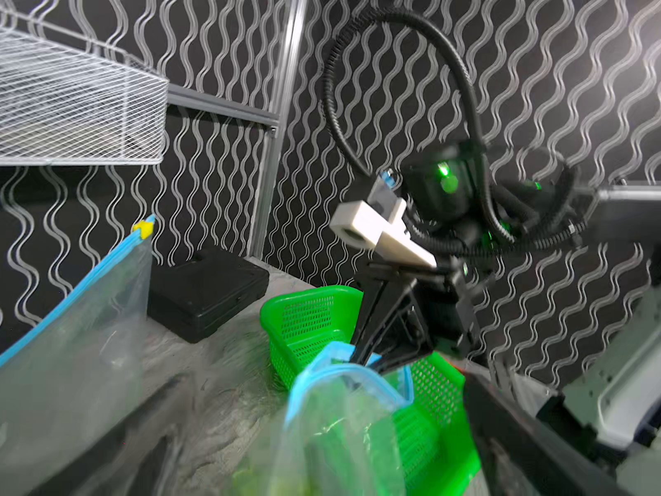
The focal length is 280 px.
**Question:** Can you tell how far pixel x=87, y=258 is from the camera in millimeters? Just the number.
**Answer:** 469

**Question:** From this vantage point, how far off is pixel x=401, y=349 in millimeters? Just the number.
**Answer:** 240

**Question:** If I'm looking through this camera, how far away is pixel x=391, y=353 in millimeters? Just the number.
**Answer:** 238

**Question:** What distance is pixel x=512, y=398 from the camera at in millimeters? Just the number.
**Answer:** 629

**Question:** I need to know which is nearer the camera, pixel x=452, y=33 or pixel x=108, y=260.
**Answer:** pixel x=108, y=260

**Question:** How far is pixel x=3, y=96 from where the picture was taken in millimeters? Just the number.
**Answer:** 233

